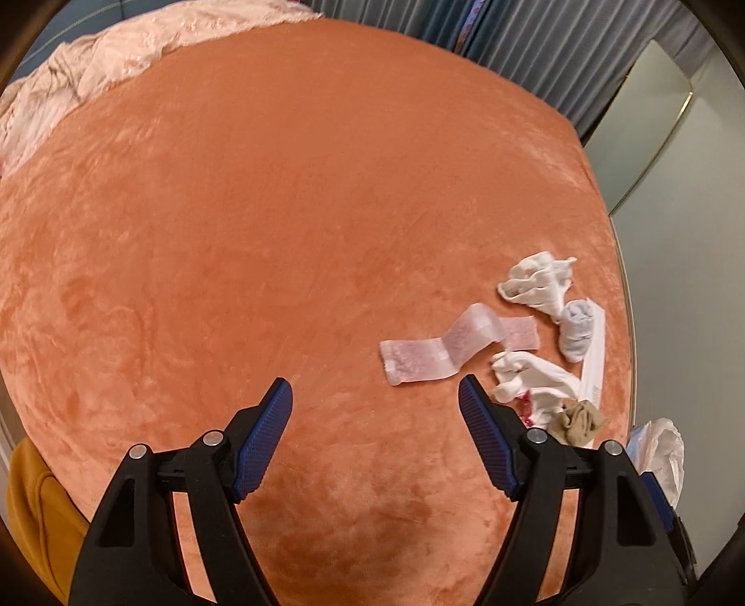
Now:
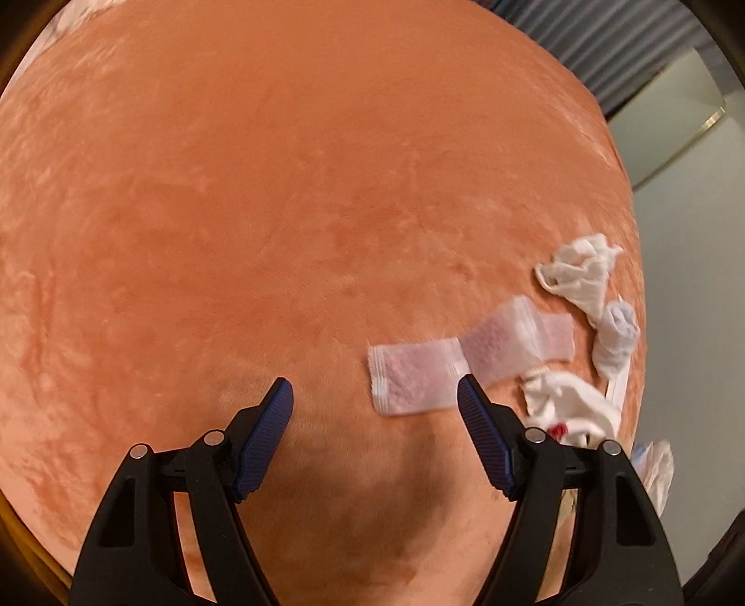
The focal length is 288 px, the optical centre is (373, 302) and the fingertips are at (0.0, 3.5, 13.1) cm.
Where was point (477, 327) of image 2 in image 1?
[451, 328]
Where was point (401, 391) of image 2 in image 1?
[403, 367]
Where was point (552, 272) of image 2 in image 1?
[509, 287]
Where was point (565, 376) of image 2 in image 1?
[522, 353]
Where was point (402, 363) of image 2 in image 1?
[402, 350]
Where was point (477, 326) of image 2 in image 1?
[451, 327]
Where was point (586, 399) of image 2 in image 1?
[545, 371]
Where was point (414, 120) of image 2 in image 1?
[400, 193]
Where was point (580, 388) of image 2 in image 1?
[538, 363]
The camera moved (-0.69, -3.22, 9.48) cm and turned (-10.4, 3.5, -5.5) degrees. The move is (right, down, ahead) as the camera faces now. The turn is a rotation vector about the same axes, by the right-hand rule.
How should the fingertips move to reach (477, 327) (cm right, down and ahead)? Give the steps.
Same point in image 1: (451, 328)
Lens distortion: small
Without the rotation = (451, 328) rotated by (10.4, -3.5, 5.5) degrees = (432, 282)
Disparity in x = 432 - 477 = -45 px
Pixels from centre = 432 - 373 = 59 px
Depth = (focal length * move right - pixels from centre * move ahead) / disparity = (288 * (-0.69) - 59 * 9.48) / (-45) = (-198.72 - 559.32) / (-45) = -758.04 / (-45) = 16.8 cm
Right of the camera: about 6.4 cm
Down from the camera: about 1.5 cm
From the fingertips = (right, down, depth) - fingertips = (6.4, 1.5, 16.8) - (0.0, 3.5, 13.1) = (6.4, -2.0, 3.7) cm
Would the fingertips close on that exact spot? no
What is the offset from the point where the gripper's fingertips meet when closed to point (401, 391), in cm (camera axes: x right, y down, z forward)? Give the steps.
Same point in image 1: (403, 367)
Lens distortion: small
Without the rotation = (403, 367) rotated by (10.4, -3.5, 5.5) degrees = (381, 315)
Disparity in y = 315 - 391 = -76 px
Pixels from centre = 315 - 302 = 13 px
Depth = (focal length * move down - pixels from centre * move ahead) / disparity = (288 * (-3.22) - 13 * 9.48) / (-76) = (-927.36 - 123.24) / (-76) = -1050.6 / (-76) = 13.8 cm
Right of the camera = (x - centre x) * depth / focal length = (401 - 373) * 13.8 / 288 = 1.3 cm
Down from the camera = (y - centre y) * depth / focal length = (391 - 302) * 13.8 / 288 = 4.3 cm
From the fingertips = (right, down, depth) - fingertips = (1.3, 4.3, 13.8) - (0.0, 3.5, 13.1) = (1.3, 0.8, 0.7) cm
Would the fingertips close on that exact spot? maybe
